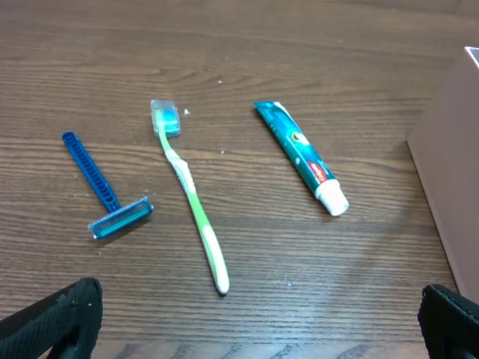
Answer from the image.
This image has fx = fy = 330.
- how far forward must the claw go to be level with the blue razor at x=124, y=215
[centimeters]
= 12.3
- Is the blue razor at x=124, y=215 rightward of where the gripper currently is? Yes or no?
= No
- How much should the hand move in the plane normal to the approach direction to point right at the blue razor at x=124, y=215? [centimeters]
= 9.8 left; 5.1 down
